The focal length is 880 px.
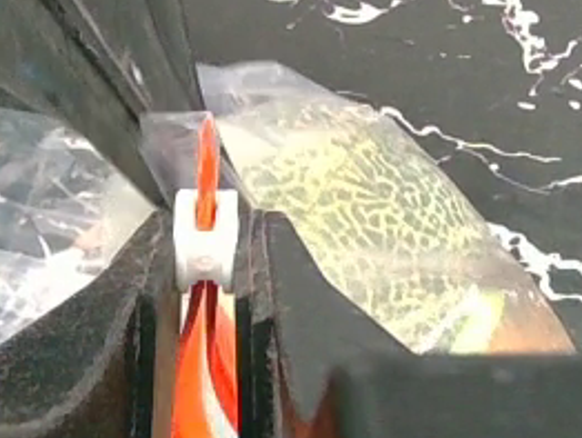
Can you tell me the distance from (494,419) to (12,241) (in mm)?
380

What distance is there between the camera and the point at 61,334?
0.090 m

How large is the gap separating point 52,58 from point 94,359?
66 millimetres

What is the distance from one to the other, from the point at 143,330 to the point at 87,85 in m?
0.056

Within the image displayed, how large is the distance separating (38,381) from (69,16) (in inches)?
2.93

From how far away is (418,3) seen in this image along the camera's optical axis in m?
0.461

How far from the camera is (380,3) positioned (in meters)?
0.462

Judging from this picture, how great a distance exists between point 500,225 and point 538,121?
58 millimetres

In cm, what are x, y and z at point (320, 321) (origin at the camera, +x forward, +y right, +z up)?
(9.5, 0.3, -1.1)

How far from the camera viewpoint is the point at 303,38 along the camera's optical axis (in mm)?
459

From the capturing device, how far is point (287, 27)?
1.513 feet

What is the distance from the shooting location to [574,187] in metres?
0.429

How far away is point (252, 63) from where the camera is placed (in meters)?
0.455

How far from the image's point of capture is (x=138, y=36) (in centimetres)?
13.9

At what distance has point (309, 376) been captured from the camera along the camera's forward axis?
0.079 metres

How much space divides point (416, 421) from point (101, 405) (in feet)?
0.127

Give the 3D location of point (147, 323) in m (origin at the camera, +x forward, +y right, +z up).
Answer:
(0.099, -0.016, -0.011)

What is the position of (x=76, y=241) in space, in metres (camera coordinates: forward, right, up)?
(0.392, -0.096, -0.010)
